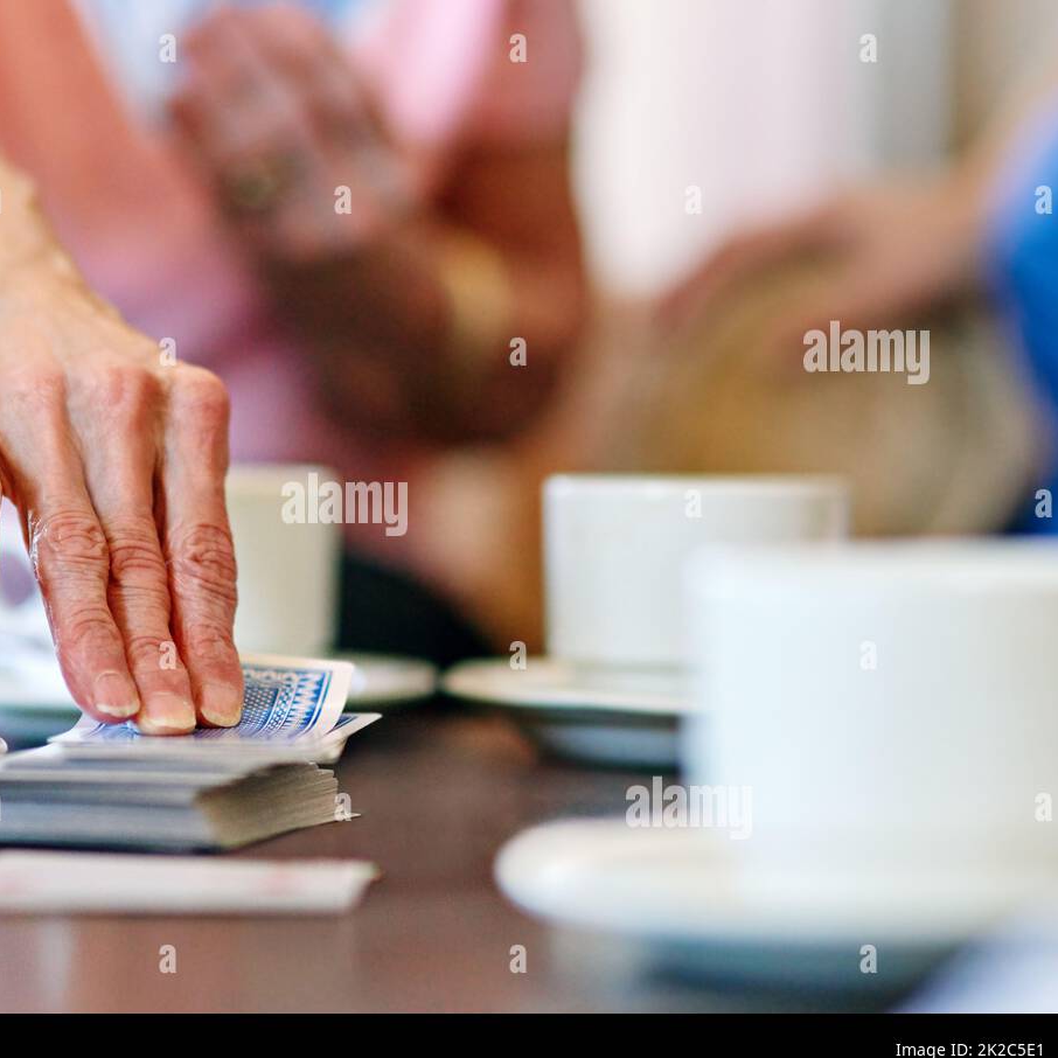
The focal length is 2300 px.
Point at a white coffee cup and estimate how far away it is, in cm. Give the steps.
Location: (653, 550)
Edge pixels: (547, 601), (839, 480)
Size in pixels = sqrt((839 - 547)**2 + (601 - 480)**2) = 316 px
Physical size ~ 9.0 cm
Distance = focal length * physical size / size in pixels = 2300 * 9.0 / 316 = 65.5 cm
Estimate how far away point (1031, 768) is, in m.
0.415
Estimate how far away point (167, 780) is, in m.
0.492
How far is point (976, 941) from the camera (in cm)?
38.5
